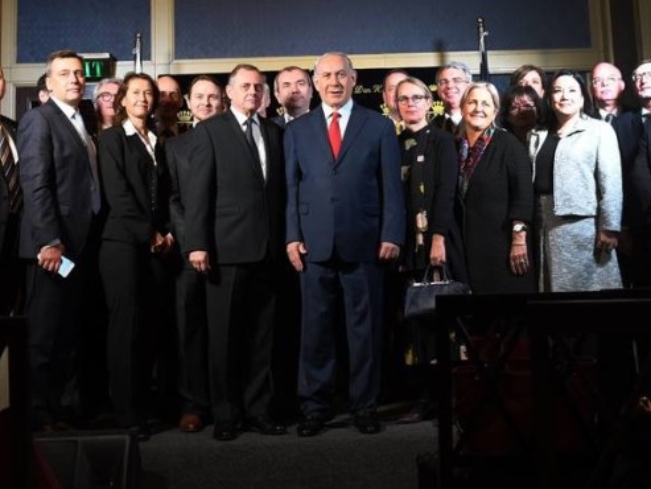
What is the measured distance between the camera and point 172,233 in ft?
11.1

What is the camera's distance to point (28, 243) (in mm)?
3108

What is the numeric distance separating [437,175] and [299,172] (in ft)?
1.85

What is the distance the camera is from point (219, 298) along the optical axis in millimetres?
3152

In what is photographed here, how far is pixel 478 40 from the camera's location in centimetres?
593

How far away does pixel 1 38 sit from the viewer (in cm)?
603

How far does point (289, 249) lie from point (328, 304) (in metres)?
0.25

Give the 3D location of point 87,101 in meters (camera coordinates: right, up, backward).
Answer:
(-1.59, 0.96, -5.63)

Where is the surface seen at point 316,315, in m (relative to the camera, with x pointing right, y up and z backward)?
(-0.03, -0.26, -3.09)

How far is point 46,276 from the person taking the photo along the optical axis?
310 centimetres

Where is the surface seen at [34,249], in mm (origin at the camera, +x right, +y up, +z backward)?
(-1064, -17, -3086)

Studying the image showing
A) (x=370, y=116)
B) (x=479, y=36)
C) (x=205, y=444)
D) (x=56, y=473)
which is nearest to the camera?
(x=56, y=473)

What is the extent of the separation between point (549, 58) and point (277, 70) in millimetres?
1942

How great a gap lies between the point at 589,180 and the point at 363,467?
1571mm

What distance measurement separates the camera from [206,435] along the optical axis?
302 centimetres

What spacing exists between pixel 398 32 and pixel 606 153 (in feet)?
9.71

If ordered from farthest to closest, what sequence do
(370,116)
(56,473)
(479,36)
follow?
1. (479,36)
2. (370,116)
3. (56,473)

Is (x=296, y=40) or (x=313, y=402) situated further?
(x=296, y=40)

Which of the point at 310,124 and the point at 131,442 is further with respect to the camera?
the point at 310,124

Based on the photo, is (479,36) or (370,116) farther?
(479,36)

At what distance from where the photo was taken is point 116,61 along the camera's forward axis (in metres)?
6.03

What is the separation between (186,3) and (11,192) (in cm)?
325

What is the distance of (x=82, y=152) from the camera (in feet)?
10.7
